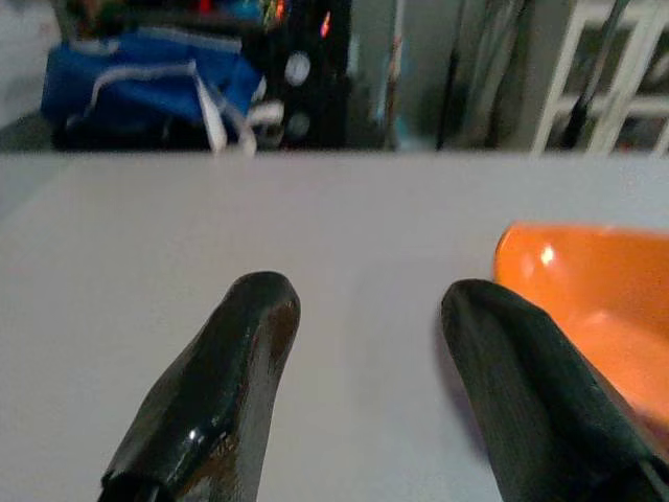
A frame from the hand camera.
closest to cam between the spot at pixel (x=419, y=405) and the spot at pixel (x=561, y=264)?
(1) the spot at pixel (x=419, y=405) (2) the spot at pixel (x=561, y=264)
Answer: 1
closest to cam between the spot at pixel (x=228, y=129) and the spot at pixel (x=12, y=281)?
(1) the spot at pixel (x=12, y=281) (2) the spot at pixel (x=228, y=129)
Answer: 1
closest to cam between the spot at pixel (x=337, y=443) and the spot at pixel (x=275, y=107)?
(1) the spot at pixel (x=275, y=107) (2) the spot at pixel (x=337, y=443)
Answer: 2
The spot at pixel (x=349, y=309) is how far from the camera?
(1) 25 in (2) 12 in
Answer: 2
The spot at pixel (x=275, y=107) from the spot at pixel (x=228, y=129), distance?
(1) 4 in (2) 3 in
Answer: 1
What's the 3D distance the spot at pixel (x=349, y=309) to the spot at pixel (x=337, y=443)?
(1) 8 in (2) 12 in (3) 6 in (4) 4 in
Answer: 4
